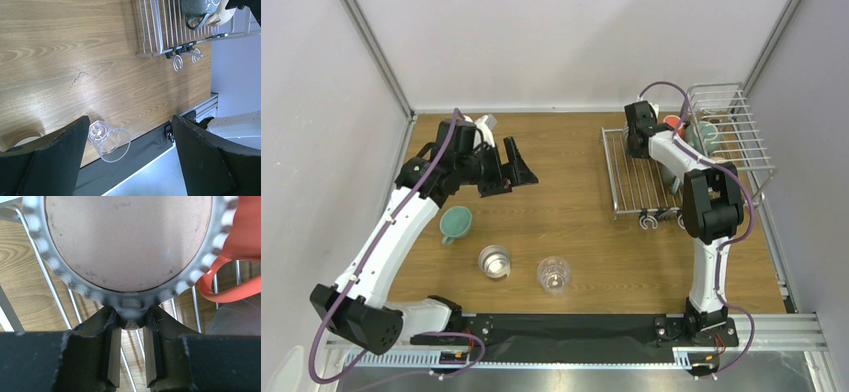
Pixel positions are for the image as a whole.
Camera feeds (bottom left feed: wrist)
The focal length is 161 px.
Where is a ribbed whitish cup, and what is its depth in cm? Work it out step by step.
Location: (126, 240)
Endpoints: (42, 257), (216, 257)
Span in pixels = 216 - 42 = 174 px
Physical span ≈ 9.4 cm
Distance from the camera = focal length · physical span / span in pixels = 161 · 9.4 / 174 = 8.7 cm
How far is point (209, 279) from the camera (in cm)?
13.5
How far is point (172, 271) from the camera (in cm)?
9.0
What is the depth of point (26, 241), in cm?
20.3
